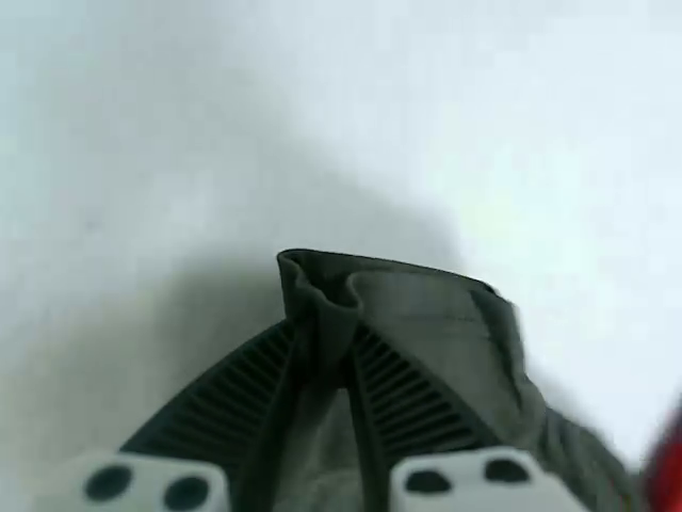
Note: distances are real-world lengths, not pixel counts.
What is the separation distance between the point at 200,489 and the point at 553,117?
170 millimetres

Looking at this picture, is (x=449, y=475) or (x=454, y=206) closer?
(x=449, y=475)

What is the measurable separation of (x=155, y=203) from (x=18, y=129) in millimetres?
54

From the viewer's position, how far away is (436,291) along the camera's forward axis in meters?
0.175

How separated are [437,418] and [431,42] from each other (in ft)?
0.452

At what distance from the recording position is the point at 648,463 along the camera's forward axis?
7.96 inches

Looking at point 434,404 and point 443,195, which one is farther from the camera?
point 443,195

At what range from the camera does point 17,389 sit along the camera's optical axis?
0.616 feet

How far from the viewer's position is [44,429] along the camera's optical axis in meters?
0.190

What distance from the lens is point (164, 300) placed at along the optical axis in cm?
18.6

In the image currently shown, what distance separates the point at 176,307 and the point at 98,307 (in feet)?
0.096

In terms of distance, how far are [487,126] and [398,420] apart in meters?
0.127

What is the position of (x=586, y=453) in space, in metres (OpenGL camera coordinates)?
(0.094, -0.079, -0.192)

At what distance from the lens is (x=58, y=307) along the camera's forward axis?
0.605 ft

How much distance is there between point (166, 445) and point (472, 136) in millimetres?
147

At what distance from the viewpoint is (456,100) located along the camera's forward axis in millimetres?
179

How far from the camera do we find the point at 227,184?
18.1 centimetres

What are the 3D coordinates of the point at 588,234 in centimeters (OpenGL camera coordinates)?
(9.3, 0.9, -18.9)

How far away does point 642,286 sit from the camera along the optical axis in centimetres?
19.3

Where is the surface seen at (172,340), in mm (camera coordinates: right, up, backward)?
(-70, -33, -188)

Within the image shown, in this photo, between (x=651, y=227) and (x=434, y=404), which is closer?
(x=434, y=404)
